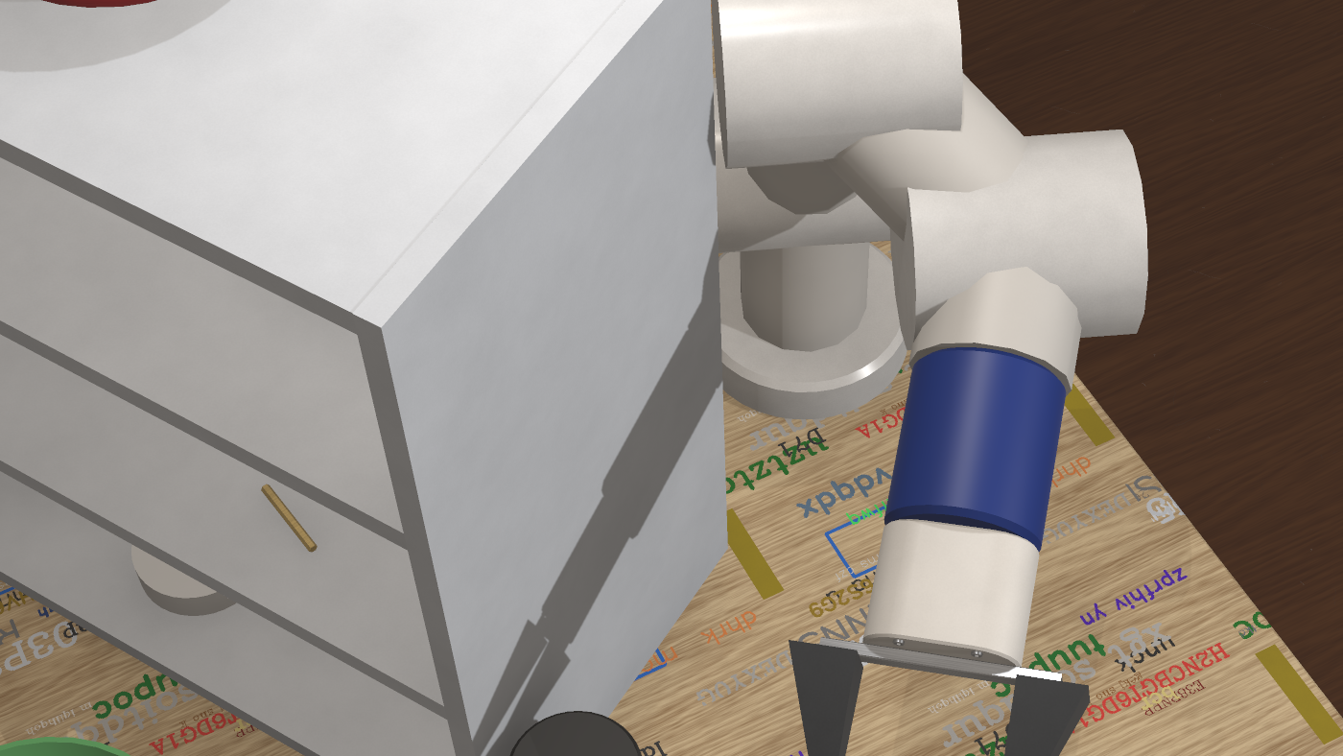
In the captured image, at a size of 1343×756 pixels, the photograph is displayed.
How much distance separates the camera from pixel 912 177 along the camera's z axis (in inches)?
41.75

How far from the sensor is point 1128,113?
2644mm

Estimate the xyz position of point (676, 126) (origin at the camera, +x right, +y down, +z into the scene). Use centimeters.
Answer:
(0.2, -10.9, 102.0)

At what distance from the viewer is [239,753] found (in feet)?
4.176

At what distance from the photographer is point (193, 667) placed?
4.235 ft

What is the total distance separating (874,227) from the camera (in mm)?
1275

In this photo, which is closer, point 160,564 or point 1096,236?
point 1096,236

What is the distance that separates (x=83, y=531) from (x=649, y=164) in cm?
50.0

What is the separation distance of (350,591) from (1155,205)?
1.602 metres

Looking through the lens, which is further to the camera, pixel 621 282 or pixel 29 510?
pixel 29 510

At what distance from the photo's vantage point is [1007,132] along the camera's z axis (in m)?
1.074

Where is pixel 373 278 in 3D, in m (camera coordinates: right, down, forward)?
(-0.110, -0.037, 0.873)

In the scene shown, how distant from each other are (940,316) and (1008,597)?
133 millimetres

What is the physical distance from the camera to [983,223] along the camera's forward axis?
41.59 inches

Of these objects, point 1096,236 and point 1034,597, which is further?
point 1034,597

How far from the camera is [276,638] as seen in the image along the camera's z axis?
130.0 centimetres

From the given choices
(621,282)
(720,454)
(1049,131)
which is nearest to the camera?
(621,282)

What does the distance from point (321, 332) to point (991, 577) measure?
0.313 metres

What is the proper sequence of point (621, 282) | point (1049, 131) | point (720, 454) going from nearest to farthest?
point (621, 282) → point (720, 454) → point (1049, 131)

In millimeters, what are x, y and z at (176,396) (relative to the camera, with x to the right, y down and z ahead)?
(-216, 8, 1030)

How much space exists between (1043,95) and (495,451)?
177.6 cm

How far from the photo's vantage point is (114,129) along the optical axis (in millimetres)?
923

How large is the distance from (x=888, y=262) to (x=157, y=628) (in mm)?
476
